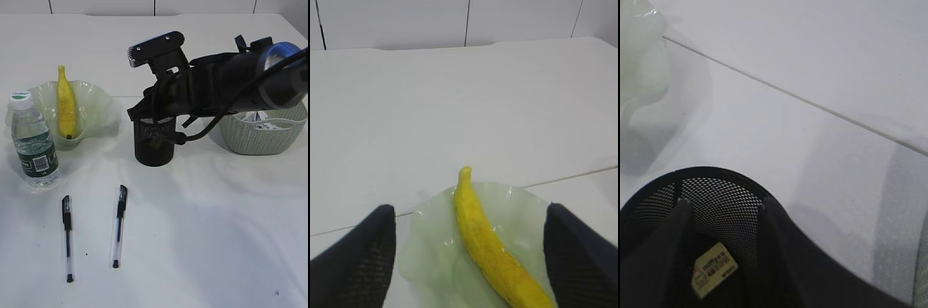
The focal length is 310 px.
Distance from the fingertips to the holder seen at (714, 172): 0.036 meters.
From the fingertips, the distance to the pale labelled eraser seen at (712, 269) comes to 0.107 meters.
